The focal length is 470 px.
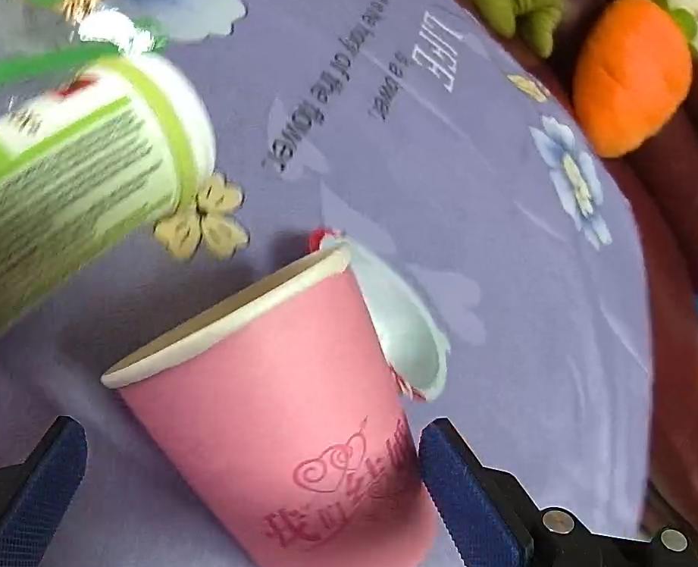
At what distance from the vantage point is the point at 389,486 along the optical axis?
109 mm

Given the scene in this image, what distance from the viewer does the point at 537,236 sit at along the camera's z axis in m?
0.303

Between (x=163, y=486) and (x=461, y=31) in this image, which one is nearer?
(x=163, y=486)

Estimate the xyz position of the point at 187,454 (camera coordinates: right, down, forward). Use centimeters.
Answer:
(-3.5, 3.9, 9.5)

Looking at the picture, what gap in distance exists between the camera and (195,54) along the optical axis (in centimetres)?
18.8

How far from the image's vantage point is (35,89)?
11.7 cm

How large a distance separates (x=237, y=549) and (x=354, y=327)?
0.086 m

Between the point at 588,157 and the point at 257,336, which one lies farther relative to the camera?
the point at 588,157

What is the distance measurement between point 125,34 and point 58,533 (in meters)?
0.167

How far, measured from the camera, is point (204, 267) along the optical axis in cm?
15.6

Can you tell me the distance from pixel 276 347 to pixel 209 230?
86 millimetres

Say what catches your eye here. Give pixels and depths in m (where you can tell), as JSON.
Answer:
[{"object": "small white tub", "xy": [403, 331], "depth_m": 0.178}, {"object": "pink paper cup", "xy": [286, 439], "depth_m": 0.094}, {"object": "clear crumpled wrapper", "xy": [28, 20]}]

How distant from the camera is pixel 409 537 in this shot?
4.43 inches

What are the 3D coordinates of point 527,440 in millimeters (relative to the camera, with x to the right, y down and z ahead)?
(100, 82, 230)

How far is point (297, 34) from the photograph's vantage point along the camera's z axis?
233 millimetres

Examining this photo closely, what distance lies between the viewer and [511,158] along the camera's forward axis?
321 mm

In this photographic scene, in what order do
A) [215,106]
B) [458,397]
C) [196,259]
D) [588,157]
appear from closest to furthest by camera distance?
1. [196,259]
2. [215,106]
3. [458,397]
4. [588,157]

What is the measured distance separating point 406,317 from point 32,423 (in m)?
0.136
